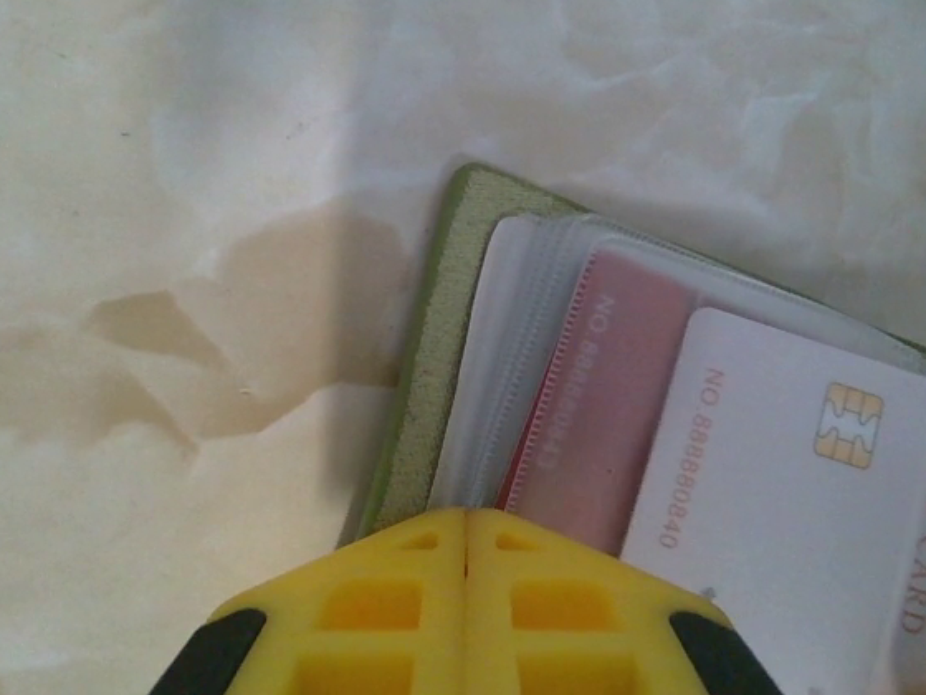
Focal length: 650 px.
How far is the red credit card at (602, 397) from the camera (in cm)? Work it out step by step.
True span: about 1.8 cm
Endpoints: (545, 377), (657, 418)
Apparent span = sqrt((657 - 545)^2 + (418 - 377)^2) = 119 px
Depth = focal length * true span / apparent span = 650 * 1.8 / 119 = 9.8 cm
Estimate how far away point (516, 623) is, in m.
0.071
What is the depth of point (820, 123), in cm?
12.8
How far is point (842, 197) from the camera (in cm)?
13.3
